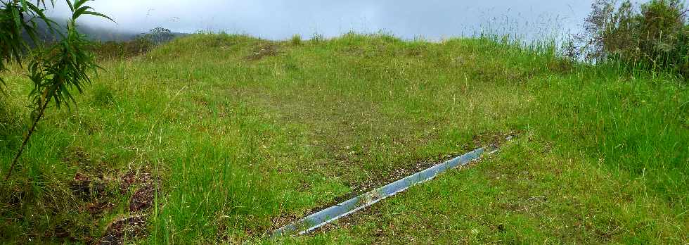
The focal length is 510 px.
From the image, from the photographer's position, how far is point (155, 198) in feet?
13.8

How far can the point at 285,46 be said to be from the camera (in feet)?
43.4

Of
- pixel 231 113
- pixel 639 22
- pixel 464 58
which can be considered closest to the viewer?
pixel 231 113

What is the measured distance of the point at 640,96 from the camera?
7219mm

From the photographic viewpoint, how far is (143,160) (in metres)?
5.14

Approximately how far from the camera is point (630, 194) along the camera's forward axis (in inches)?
196

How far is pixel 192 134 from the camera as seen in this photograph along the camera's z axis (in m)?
5.96

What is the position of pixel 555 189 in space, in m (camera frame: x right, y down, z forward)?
(2.13, 0.68, 5.16)

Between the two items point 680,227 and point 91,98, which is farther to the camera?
point 91,98

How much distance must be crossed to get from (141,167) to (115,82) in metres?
2.72

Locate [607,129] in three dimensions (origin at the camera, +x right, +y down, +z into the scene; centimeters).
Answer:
(323, 8, 627)

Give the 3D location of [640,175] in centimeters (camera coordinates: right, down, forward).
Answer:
(308, 55, 531)

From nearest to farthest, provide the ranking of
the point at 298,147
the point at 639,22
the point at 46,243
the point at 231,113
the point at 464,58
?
the point at 46,243, the point at 298,147, the point at 231,113, the point at 639,22, the point at 464,58

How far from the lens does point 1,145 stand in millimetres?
4625

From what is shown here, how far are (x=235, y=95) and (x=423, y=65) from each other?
162 inches

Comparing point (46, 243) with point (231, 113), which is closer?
point (46, 243)

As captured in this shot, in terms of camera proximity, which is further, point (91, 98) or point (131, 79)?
point (131, 79)

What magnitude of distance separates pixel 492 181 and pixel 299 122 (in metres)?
3.08

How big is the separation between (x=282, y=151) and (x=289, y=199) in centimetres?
131

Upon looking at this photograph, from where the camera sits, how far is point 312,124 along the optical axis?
735 cm

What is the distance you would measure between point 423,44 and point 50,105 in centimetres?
869

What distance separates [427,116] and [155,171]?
13.7ft

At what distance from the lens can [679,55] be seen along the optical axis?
27.2 feet
